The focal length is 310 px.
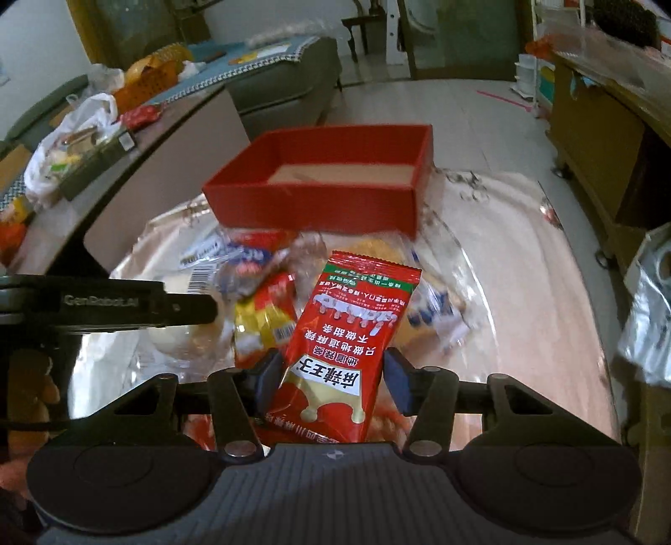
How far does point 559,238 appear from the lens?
0.29 meters

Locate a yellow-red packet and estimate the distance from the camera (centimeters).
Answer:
[264, 323], 28.6 centimeters

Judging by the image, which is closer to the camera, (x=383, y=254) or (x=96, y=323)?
(x=96, y=323)

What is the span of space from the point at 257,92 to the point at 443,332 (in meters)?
0.88

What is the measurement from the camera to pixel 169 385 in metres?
0.08

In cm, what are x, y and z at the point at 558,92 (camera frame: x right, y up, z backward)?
(59.3, 50.7, -55.1)

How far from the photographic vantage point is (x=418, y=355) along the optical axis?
0.24m

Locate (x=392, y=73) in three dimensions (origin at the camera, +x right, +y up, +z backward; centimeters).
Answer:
(36.9, 132.9, -164.0)

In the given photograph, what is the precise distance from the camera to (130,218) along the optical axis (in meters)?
0.45

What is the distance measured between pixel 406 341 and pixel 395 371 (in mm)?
141

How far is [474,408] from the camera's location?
3.23 inches

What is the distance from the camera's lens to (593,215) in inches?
24.36

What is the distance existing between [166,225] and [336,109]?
1199 millimetres

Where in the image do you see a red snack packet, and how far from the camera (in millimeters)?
[348,336], 134 millimeters

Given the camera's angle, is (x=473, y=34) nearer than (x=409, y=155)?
No

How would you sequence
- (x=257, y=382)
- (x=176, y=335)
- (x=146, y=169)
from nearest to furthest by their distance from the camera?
1. (x=257, y=382)
2. (x=176, y=335)
3. (x=146, y=169)

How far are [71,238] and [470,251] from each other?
0.53 m

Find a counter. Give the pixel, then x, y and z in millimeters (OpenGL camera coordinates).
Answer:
[167,146], at (-334, 274, -520)

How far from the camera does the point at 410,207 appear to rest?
302 mm

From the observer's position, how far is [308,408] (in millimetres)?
118
